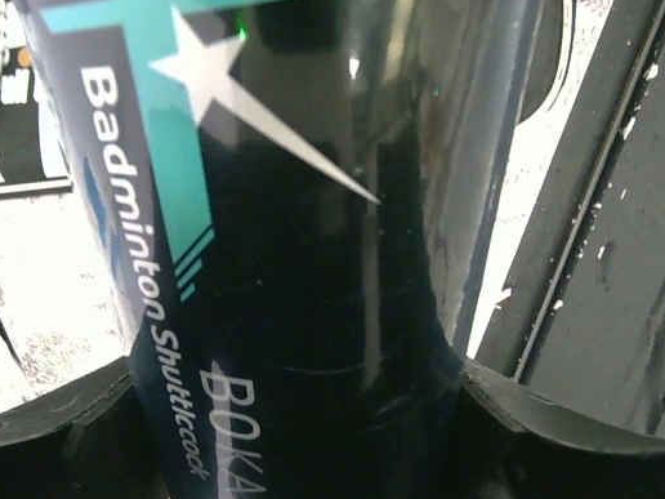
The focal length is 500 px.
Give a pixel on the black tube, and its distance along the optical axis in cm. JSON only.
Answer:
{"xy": [317, 279], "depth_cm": 6.4}

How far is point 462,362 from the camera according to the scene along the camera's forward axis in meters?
0.092

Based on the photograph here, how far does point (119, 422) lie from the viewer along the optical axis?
86mm

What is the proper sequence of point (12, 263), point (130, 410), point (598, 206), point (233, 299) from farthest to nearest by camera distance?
1. point (12, 263)
2. point (598, 206)
3. point (130, 410)
4. point (233, 299)

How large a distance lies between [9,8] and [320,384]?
1.038ft

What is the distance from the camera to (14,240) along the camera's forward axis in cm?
29.6

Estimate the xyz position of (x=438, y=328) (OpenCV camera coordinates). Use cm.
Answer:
(1.6, 1.2, 7.6)

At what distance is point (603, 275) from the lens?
24.3 centimetres

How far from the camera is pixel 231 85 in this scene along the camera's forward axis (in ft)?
0.176

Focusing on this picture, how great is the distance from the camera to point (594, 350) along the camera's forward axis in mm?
244

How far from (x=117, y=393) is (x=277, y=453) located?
3.5 cm

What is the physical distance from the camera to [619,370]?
0.791 ft

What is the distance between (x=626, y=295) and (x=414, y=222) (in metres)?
0.219

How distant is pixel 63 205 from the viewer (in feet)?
0.948

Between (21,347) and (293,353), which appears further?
(21,347)

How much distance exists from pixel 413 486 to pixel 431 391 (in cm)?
2.0

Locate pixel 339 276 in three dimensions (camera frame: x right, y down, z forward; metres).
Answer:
(0.001, 0.003, 0.064)
